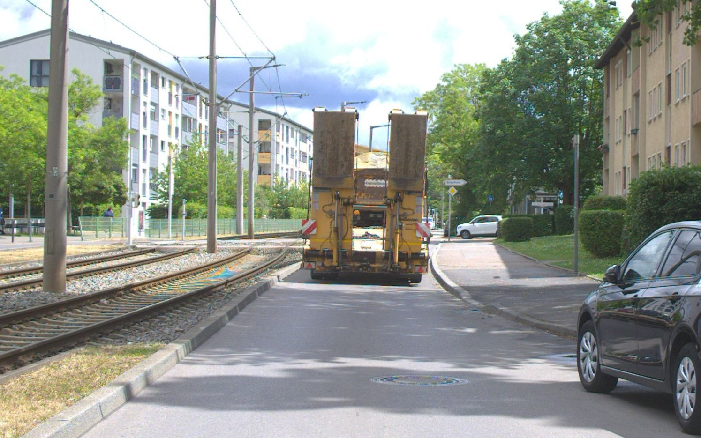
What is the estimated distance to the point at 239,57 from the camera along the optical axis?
58.9 m

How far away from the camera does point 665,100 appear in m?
67.3

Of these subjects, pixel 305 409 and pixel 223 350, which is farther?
pixel 223 350

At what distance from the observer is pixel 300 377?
47.3 ft

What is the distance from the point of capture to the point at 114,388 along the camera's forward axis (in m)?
12.7

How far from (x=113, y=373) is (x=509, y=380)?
3518mm

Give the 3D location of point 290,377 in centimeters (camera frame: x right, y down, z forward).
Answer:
(-55, 143, 1452)

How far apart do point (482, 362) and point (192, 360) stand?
2.94m

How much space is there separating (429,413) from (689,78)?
48.5 metres

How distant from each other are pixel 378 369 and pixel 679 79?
48.5 m

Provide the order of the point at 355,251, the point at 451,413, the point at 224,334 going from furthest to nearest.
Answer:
the point at 355,251
the point at 224,334
the point at 451,413

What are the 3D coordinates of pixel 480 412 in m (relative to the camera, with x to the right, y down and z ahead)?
(0.98, 1.45, 12.04)

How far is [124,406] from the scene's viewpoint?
11.6m

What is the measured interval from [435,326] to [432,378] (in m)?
6.57

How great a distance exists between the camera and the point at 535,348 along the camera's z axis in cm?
1812

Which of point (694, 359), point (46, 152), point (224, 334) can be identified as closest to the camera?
point (694, 359)

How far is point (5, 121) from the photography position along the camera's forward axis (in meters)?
70.6

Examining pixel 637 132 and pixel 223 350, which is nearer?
pixel 223 350

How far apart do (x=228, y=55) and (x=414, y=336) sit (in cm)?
3992

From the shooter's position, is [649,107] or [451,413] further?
[649,107]

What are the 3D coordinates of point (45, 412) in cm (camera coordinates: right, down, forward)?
(-213, 134, 1124)

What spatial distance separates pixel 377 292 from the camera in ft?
96.6

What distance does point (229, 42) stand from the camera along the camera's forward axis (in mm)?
58604
